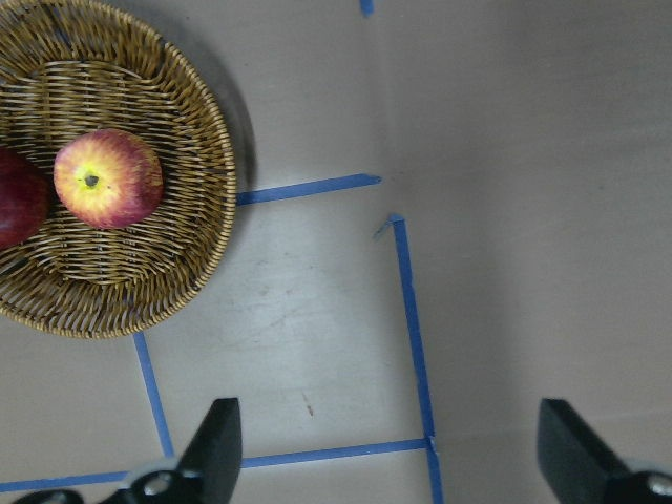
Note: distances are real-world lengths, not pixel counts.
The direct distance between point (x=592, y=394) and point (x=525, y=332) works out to 8.4 centimetres.
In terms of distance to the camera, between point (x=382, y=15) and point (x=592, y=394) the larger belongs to point (x=592, y=394).
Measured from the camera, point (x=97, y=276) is 40.9 centimetres away.
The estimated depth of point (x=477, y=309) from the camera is 40.9 centimetres.
